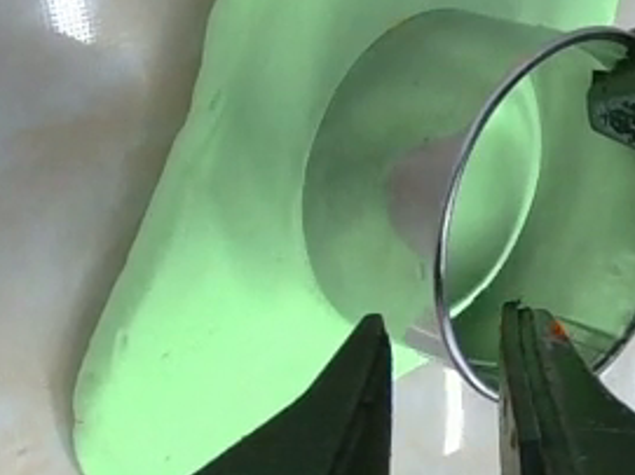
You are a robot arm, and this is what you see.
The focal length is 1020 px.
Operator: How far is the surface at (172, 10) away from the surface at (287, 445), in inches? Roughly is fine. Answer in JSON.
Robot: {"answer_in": 4}
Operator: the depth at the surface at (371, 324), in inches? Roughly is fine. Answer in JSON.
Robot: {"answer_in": 5}
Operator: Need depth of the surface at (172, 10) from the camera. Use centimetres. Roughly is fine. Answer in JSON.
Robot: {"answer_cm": 17}
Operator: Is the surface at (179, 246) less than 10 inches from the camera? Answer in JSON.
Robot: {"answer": true}
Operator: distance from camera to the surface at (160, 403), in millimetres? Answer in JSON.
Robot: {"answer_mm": 187}
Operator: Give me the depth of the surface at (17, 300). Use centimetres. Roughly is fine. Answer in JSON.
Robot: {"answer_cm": 17}
